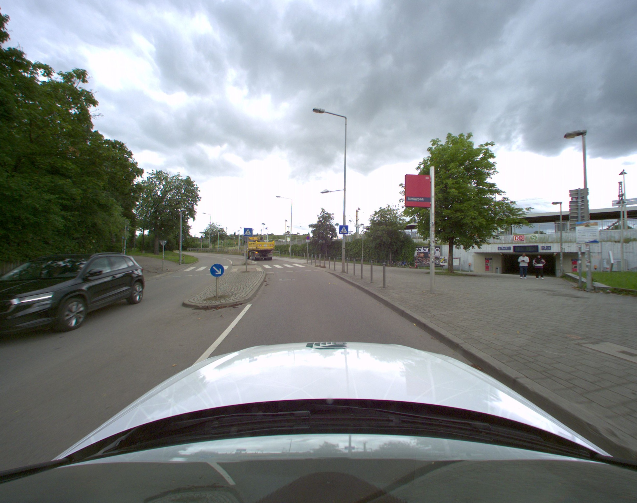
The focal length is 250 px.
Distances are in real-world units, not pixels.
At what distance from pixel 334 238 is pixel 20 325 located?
138ft

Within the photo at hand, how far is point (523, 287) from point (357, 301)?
24.4 feet

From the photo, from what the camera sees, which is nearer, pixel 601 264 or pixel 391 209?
pixel 601 264

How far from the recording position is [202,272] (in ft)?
62.7

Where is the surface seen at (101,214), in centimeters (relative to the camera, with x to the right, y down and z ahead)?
(-1232, -206, 1436)

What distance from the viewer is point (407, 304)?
6.20 meters

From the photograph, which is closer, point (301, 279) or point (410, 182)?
point (410, 182)

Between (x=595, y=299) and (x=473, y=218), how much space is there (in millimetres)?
12490

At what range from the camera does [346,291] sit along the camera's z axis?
916 centimetres

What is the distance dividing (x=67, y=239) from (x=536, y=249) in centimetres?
3841

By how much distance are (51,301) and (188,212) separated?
4204cm

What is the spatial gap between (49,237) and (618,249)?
1616 inches

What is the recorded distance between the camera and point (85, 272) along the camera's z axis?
23.6 ft

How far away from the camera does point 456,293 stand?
7.76 meters

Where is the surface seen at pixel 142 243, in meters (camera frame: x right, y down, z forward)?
(-32.01, -1.44, 45.95)

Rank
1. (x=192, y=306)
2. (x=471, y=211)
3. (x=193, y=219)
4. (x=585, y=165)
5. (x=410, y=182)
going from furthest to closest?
(x=193, y=219)
(x=471, y=211)
(x=585, y=165)
(x=410, y=182)
(x=192, y=306)

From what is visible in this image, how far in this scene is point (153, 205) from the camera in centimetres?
4067

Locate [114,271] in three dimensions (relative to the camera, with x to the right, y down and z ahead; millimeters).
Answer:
(-5343, 523, 6640)

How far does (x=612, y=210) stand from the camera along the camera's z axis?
31317 mm

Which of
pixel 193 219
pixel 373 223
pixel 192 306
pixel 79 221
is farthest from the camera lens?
pixel 193 219

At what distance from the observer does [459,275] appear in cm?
1708

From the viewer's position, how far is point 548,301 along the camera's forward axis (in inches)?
256

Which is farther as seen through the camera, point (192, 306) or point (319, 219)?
point (319, 219)
